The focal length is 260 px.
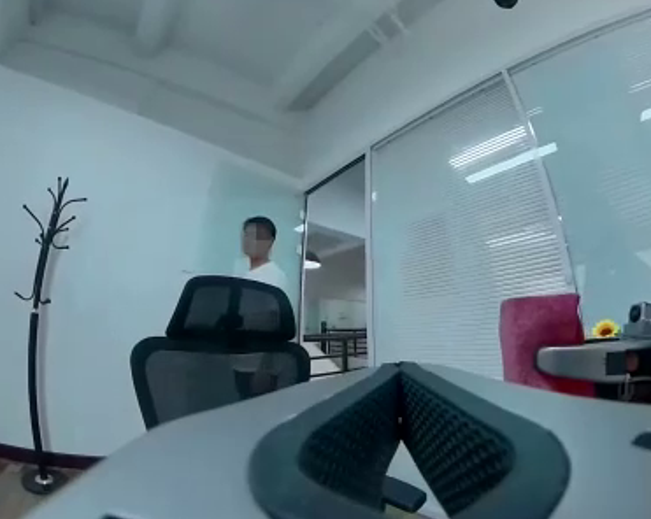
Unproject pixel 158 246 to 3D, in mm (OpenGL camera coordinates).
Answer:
(-1184, 68, -1824)

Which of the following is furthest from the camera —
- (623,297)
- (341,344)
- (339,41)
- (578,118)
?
(341,344)

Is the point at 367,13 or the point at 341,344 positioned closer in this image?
the point at 367,13

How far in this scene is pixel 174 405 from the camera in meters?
0.654

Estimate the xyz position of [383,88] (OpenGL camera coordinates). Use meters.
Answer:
(0.419, 1.398, -1.857)

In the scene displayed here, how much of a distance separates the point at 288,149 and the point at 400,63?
1428mm

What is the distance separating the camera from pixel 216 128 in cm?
227.8

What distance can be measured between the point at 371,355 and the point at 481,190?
1143 mm

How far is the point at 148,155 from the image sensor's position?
6.071 ft

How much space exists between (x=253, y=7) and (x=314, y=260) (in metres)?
2.321

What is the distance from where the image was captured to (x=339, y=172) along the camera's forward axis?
85.47 inches

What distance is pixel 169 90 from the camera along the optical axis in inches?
80.67

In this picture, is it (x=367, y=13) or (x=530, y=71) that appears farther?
(x=367, y=13)

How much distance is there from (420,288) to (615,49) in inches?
63.72

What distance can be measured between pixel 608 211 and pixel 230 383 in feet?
4.743

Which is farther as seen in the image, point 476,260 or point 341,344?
point 341,344

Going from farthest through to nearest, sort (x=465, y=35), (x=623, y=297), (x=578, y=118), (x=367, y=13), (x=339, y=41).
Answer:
(x=339, y=41) → (x=367, y=13) → (x=465, y=35) → (x=578, y=118) → (x=623, y=297)

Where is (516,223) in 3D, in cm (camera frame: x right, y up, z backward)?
(83.1, 14.4, -95.7)

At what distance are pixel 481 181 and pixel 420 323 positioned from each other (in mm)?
813

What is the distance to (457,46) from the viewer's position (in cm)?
129.6

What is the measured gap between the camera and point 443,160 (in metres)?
1.320

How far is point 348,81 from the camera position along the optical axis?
2.329 metres

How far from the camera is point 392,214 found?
1594 millimetres
